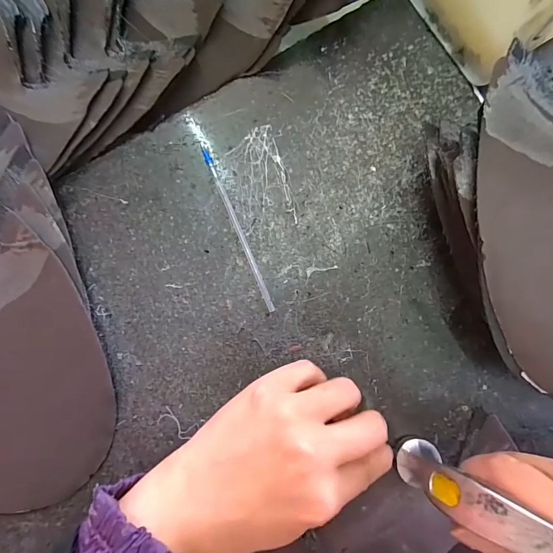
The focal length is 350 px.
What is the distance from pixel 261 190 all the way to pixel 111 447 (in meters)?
0.198

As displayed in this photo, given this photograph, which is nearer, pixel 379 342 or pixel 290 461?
pixel 290 461

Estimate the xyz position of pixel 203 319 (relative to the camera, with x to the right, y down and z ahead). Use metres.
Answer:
(-0.049, 0.029, 0.235)

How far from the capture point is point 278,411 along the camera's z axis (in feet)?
0.584

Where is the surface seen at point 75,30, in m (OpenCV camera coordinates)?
(-0.140, -0.171, 0.241)

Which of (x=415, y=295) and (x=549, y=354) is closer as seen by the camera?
(x=549, y=354)

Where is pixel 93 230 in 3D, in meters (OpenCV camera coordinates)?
(-0.127, -0.032, 0.240)

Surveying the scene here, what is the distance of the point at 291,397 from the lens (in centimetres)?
18.3

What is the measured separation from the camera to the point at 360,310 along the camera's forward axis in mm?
234

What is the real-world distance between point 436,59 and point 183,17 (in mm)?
181

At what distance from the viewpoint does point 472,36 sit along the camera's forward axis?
230 mm

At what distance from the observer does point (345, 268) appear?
23.6 cm

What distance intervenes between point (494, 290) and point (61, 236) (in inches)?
10.21

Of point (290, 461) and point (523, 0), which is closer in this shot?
point (290, 461)

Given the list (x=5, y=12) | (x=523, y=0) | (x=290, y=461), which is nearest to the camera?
(x=290, y=461)

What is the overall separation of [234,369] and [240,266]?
0.070 m

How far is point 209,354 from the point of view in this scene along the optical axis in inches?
9.17

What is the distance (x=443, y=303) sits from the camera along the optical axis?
234 millimetres

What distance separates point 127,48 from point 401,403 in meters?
0.312

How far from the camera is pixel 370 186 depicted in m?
0.241

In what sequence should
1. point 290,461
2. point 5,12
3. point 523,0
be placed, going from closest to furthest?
point 290,461, point 523,0, point 5,12

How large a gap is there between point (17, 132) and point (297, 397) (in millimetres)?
244

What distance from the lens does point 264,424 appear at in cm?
17.4
